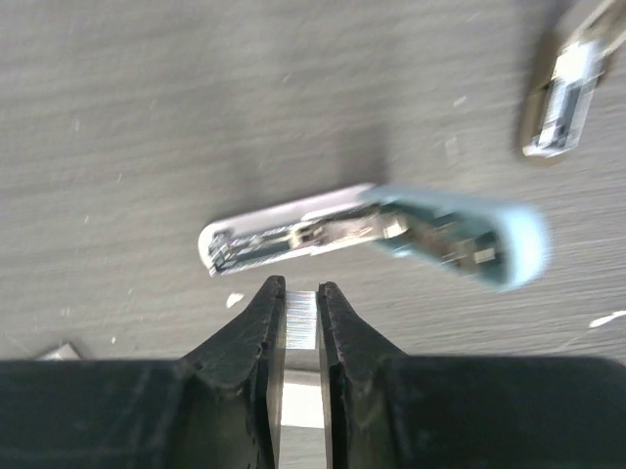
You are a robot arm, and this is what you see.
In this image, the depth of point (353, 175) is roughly 237 mm.
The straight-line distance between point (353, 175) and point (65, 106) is 161 mm.
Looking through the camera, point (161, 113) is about 229 mm away.
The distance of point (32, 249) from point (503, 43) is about 288 mm.
